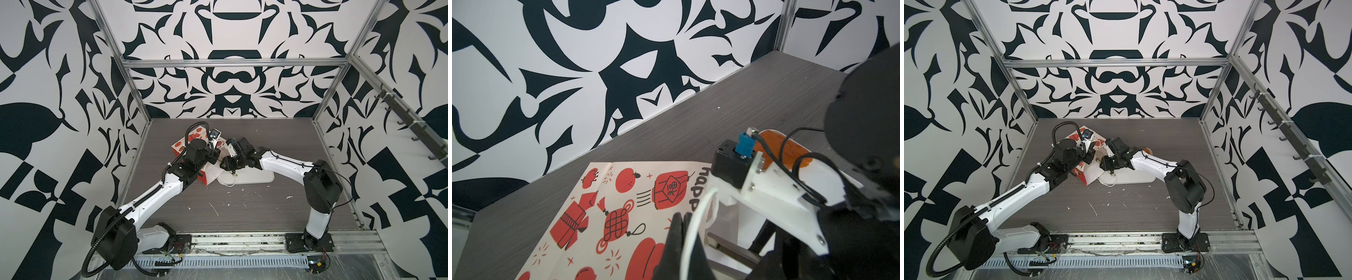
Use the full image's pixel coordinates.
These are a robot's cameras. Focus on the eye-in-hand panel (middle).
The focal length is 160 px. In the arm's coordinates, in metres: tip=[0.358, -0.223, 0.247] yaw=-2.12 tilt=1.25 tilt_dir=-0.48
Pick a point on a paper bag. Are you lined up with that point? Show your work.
Paper bag: pixel (597, 242)
Spot straight below the gripper: (705, 271)
Offset right in the image ≈ -0.210 m
Offset up in the image ≈ 0.046 m
Image right, in the arm's axes = (cos(yaw), sin(yaw)) = (cos(-2.12), sin(-2.12)) = (-0.522, -0.853)
Image up, in the arm's axes = (-sin(yaw), cos(yaw)) = (0.853, -0.522)
Move = offset right × image right + offset up × image up = -0.210 × (-0.522, -0.853) + 0.046 × (0.853, -0.522) = (0.149, 0.155) m
New position = tip + move = (0.358, -0.223) + (0.149, 0.155) = (0.507, -0.068) m
Length of the move = √(0.149² + 0.155²) = 0.215 m
Lined up (within 0.02 m)? 0.215 ≥ 0.02, so no
